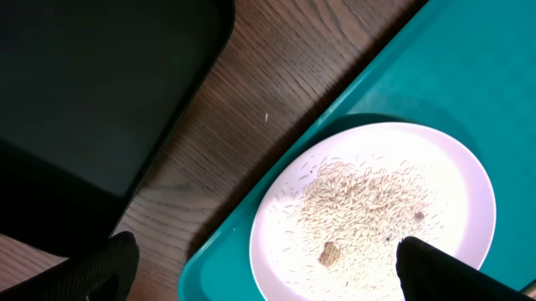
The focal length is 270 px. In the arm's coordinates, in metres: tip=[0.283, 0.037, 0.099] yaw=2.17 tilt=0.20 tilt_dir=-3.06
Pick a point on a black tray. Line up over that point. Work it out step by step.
Black tray: pixel (106, 59)
Going straight down, the gripper lands at: (254, 156)
Error right in the image ≈ -0.093 m
Error up in the image ≈ 0.066 m
Image right, in the arm's axes = (cos(yaw), sin(yaw)) = (cos(2.17), sin(2.17)) = (-0.564, 0.826)
Image up, in the arm's axes = (-sin(yaw), cos(yaw)) = (-0.826, -0.564)
Move = error right × image right + error up × image up = -0.093 × (-0.564, 0.826) + 0.066 × (-0.826, -0.564) = (-0.002, -0.114) m
Goal = tip + move = (0.283, 0.037) + (-0.002, -0.114) = (0.281, -0.077) m
Distance to move = √((-0.002)² + (-0.114)²) = 0.114 m
Lined up already (within 0.02 m)? 0.114 ≥ 0.02, so no
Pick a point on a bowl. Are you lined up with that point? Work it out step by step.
Bowl: pixel (399, 141)
Going straight down, the gripper lands at: (254, 156)
Error right in the image ≈ 0.100 m
Error up in the image ≈ 0.014 m
Image right, in the arm's axes = (cos(yaw), sin(yaw)) = (cos(2.17), sin(2.17)) = (-0.564, 0.826)
Image up, in the arm's axes = (-sin(yaw), cos(yaw)) = (-0.826, -0.564)
Move = error right × image right + error up × image up = 0.100 × (-0.564, 0.826) + 0.014 × (-0.826, -0.564) = (-0.068, 0.075) m
Goal = tip + move = (0.283, 0.037) + (-0.068, 0.075) = (0.215, 0.112) m
Distance to move = √((-0.068)² + 0.075²) = 0.101 m
Lined up (within 0.02 m)? 0.101 ≥ 0.02, so no
